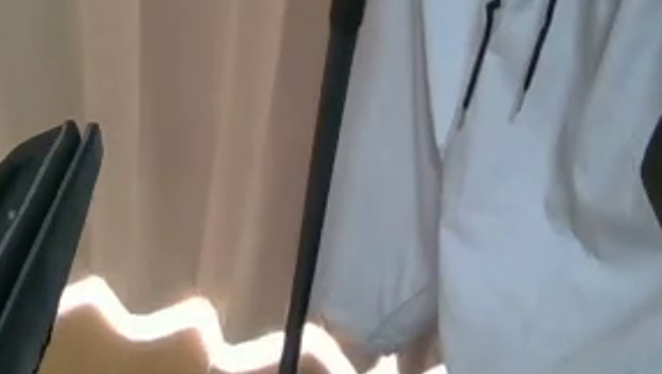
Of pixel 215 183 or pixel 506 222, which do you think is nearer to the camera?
pixel 506 222

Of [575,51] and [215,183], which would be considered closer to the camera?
[575,51]

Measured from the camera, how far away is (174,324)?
4.178ft

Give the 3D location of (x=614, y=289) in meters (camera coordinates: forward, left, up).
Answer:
(0.593, -0.219, -0.079)

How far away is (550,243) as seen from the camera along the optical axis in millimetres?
645

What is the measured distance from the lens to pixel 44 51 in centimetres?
96.1

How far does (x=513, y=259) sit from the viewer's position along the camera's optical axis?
673 mm

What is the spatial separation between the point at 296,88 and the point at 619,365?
0.497 metres

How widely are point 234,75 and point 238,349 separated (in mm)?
524

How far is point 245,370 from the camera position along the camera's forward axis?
4.055ft

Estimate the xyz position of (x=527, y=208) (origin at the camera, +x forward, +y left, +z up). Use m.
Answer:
(0.651, -0.166, -0.018)

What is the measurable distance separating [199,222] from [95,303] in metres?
0.295

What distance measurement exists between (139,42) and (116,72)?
2.48 inches

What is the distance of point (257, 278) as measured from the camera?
1.141 meters

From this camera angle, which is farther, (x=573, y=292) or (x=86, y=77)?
(x=86, y=77)

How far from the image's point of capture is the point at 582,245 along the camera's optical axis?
0.613m

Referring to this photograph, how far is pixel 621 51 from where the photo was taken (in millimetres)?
521

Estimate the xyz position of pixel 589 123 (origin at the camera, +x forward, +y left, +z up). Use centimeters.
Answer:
(57.0, -19.2, 4.8)

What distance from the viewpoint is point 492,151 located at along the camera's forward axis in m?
0.661

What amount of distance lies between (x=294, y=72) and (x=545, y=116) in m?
0.373
